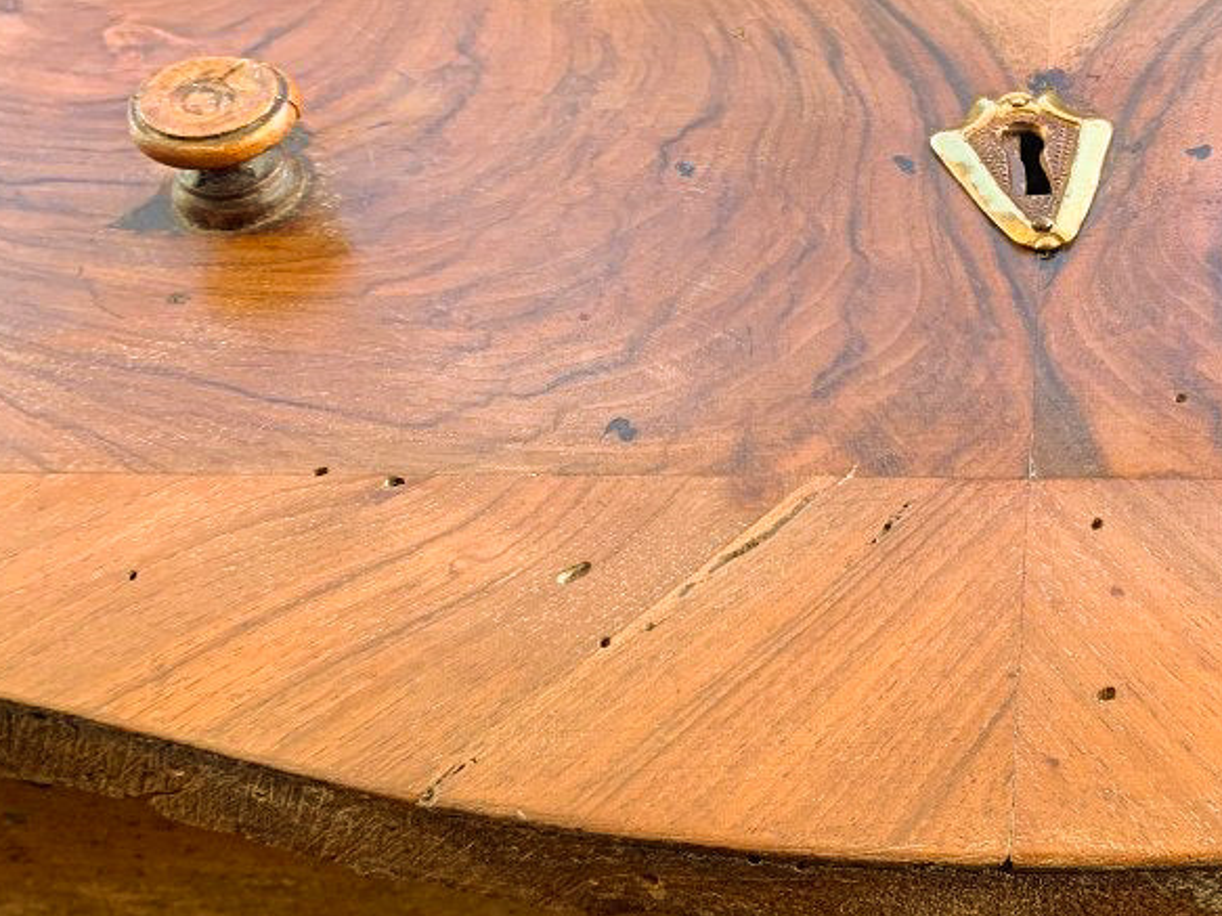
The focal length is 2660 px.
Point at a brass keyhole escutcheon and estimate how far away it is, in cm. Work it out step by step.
Location: (1028, 166)
Opposite edges: (948, 128), (1090, 204)
Size in pixels = √((1090 - 948)² + (204 - 128)²) = 161 px
Actual size ≈ 2.8 cm
Distance from the camera = focal length × actual size / size in pixels = 2660 × 2.8 / 161 = 46.3 cm
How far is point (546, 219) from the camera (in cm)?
45.3
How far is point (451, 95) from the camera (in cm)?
47.5
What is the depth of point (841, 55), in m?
0.481
